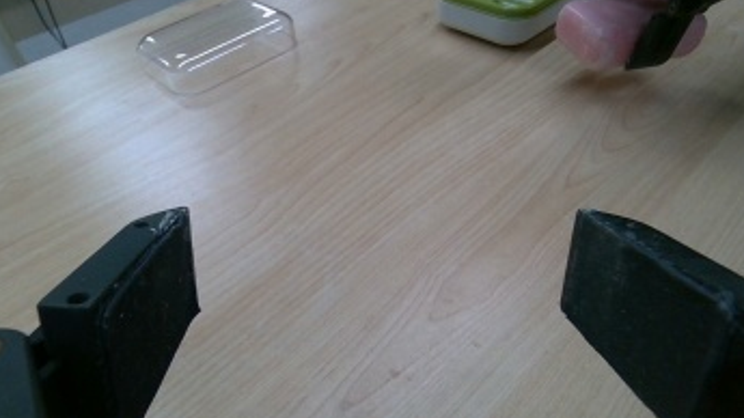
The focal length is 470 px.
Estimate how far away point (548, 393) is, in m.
0.205
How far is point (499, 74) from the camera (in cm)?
37.2
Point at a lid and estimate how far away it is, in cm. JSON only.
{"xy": [218, 42], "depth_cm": 42.0}
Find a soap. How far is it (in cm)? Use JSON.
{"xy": [611, 24], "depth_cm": 30.4}
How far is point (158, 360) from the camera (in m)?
0.084
